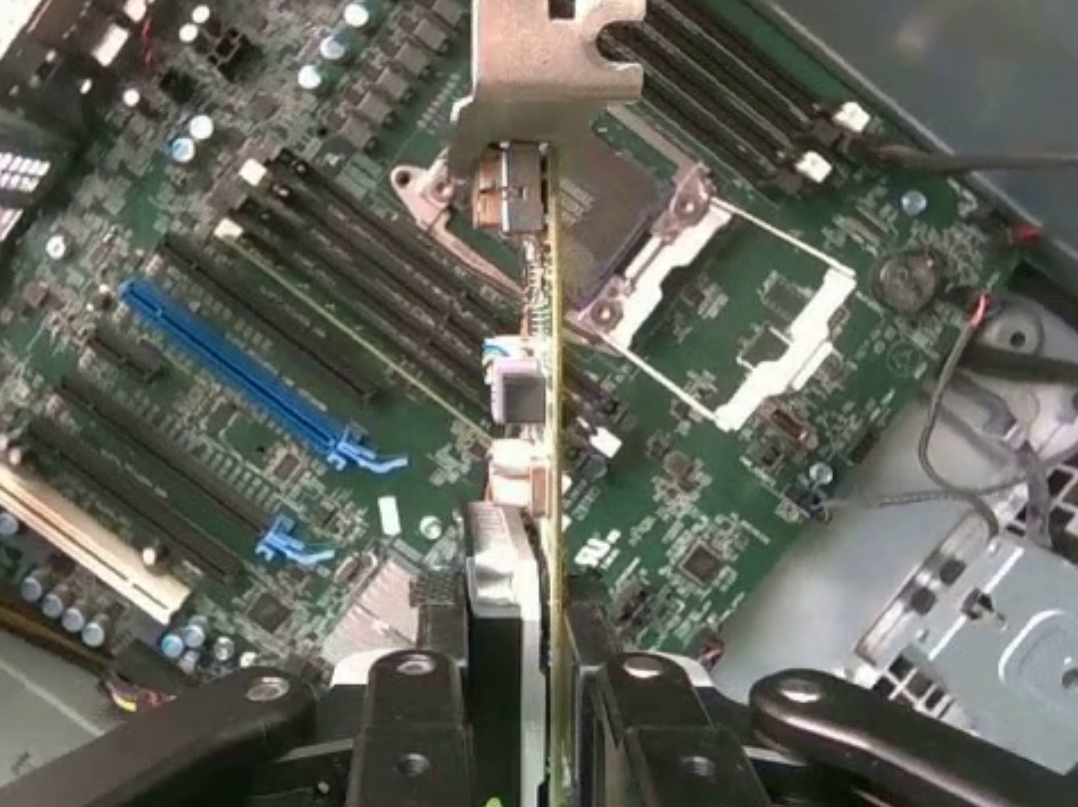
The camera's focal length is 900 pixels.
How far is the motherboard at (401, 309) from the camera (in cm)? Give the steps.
Real span ≈ 28.8 cm
Opposite edges: (111, 82), (754, 585)
Apparent span = √((754 - 111)² + (585 - 82)²) = 816 px
Depth = focal length × real span / apparent span = 900 × 28.8 / 816 = 31.8 cm
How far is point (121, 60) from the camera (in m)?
0.30
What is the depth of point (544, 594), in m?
0.14
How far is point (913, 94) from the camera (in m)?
0.29
